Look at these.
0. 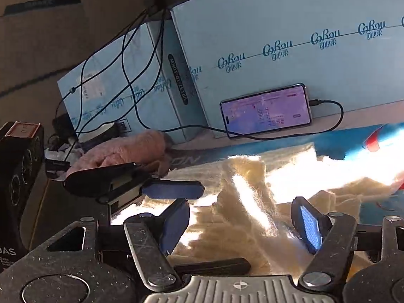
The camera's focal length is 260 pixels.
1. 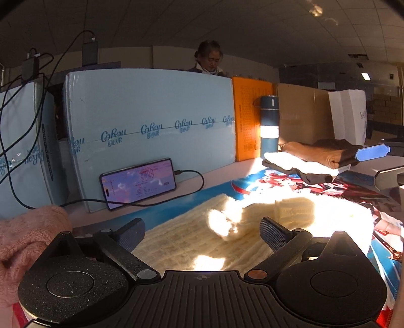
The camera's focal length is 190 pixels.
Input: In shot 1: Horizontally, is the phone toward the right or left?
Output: left
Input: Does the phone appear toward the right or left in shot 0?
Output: right
